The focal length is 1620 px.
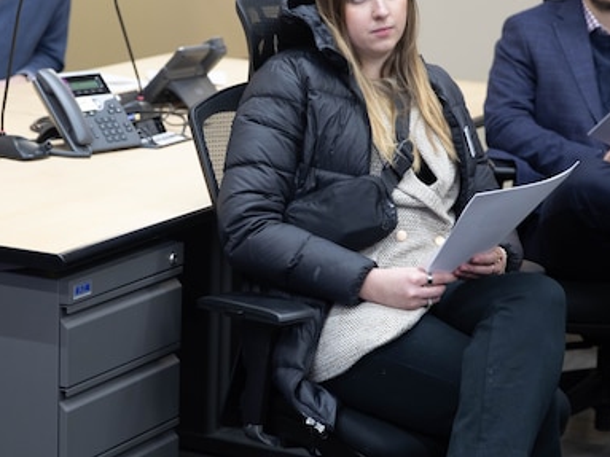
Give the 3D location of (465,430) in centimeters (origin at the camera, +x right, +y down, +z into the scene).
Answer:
(26, 33, 265)

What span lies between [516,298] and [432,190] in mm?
255

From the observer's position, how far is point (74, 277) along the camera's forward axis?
8.76ft

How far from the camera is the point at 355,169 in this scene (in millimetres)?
2842

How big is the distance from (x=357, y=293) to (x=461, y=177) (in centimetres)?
35

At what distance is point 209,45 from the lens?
13.8 feet

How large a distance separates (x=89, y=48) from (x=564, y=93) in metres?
3.84

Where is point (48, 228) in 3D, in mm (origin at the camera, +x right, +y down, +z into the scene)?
(-443, 0, 2778)

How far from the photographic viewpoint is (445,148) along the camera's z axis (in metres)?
2.93

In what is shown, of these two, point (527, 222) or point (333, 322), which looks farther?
point (527, 222)

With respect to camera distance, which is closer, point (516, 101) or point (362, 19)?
point (362, 19)

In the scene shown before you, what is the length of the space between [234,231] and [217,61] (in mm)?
1598

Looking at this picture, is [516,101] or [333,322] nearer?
[333,322]

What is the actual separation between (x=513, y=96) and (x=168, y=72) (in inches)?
34.3

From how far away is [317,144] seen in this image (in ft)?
9.33

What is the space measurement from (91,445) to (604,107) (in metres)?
1.68

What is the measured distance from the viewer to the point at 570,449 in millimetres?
3894

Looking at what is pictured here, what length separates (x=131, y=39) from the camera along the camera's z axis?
750cm

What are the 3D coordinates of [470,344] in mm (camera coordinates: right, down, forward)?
(277, 194, 2728)

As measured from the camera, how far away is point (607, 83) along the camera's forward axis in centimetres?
386

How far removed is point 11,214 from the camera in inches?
114
